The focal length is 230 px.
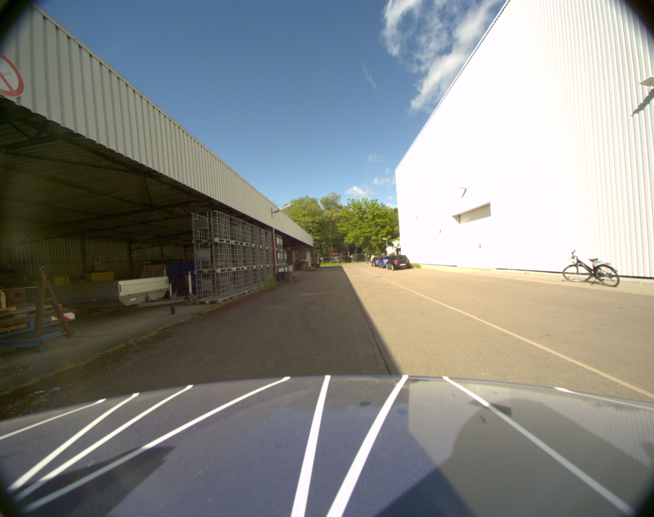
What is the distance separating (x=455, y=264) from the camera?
19.6m

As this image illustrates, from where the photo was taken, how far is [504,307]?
658 centimetres

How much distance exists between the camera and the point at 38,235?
13032 millimetres

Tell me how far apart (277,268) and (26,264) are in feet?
48.2

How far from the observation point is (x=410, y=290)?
1103 cm

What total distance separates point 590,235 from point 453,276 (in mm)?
6153

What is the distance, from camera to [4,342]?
12.2 ft

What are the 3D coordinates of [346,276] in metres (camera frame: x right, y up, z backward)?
(1.56, -1.34, -19.88)

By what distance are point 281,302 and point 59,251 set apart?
57.9ft

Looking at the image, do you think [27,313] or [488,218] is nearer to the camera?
[27,313]

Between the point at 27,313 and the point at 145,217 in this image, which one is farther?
the point at 145,217

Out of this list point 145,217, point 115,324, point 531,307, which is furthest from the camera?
point 145,217

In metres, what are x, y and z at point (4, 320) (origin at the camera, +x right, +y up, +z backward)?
(-5.57, -1.02, -3.95)

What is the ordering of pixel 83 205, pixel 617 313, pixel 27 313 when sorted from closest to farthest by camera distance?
1. pixel 27 313
2. pixel 617 313
3. pixel 83 205

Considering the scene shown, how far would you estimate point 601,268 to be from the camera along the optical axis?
709 centimetres

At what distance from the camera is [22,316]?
14.2 ft

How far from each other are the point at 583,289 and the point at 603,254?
233cm

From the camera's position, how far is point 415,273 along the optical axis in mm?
18814

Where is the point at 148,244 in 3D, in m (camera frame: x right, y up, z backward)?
(-17.90, 1.68, -22.84)

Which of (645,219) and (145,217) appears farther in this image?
(145,217)

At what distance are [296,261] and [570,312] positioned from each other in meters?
30.5

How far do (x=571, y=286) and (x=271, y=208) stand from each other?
1559cm

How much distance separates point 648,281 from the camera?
7536 mm
